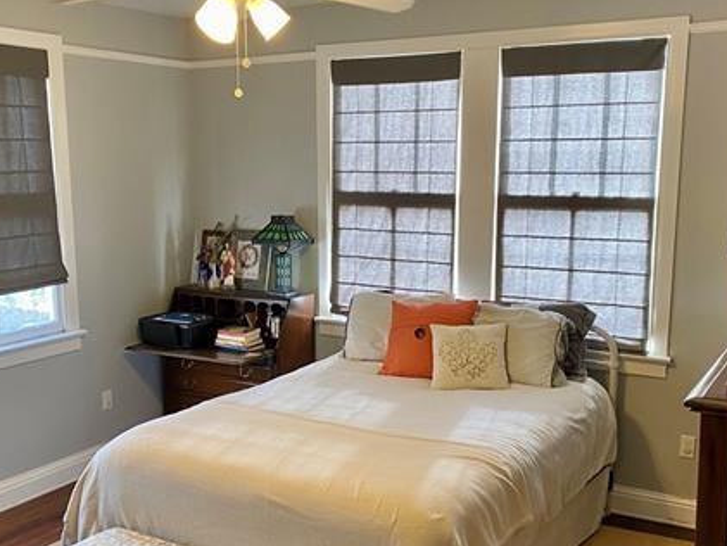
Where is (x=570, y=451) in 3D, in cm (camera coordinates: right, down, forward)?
(81, 70, 325)

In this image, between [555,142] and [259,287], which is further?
[259,287]

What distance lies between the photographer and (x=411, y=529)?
2.40m

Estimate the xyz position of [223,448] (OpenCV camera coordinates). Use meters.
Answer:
(-0.49, 0.61, 2.87)

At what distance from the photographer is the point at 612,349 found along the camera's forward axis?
13.0 feet

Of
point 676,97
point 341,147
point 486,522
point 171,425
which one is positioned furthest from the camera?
point 341,147

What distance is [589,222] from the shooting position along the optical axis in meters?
4.06

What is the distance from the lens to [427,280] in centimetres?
451

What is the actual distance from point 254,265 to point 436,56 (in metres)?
1.60

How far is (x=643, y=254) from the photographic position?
3.96 meters

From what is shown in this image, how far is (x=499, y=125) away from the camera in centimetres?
422

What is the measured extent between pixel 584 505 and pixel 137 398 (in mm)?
2688

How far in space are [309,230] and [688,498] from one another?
8.00 feet

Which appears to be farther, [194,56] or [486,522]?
[194,56]

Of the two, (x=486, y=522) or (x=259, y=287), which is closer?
(x=486, y=522)

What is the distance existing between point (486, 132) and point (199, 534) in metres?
2.48

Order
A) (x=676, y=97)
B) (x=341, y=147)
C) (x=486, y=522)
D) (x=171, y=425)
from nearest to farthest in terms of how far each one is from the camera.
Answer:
1. (x=486, y=522)
2. (x=171, y=425)
3. (x=676, y=97)
4. (x=341, y=147)

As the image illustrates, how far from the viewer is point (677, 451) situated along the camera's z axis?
3922 mm

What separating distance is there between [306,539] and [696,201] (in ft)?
7.87

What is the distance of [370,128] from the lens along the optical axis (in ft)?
15.0

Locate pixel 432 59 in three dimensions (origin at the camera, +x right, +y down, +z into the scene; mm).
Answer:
(352, -1083, 4340)

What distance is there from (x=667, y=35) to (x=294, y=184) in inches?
83.2

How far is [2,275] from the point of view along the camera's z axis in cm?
408
